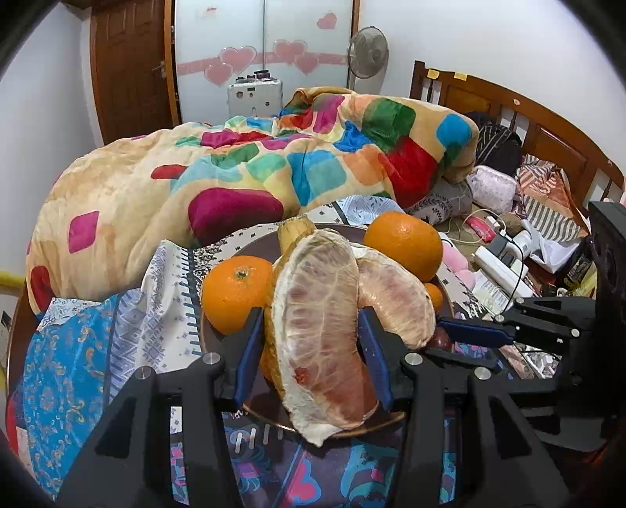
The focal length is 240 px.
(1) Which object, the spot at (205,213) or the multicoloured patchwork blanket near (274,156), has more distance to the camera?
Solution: The multicoloured patchwork blanket near (274,156)
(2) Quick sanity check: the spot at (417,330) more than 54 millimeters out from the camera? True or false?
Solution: True
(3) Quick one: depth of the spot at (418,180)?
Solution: 489 millimeters
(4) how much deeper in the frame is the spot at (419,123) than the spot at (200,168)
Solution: 78 millimeters
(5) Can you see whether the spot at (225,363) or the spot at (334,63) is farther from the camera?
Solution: The spot at (334,63)
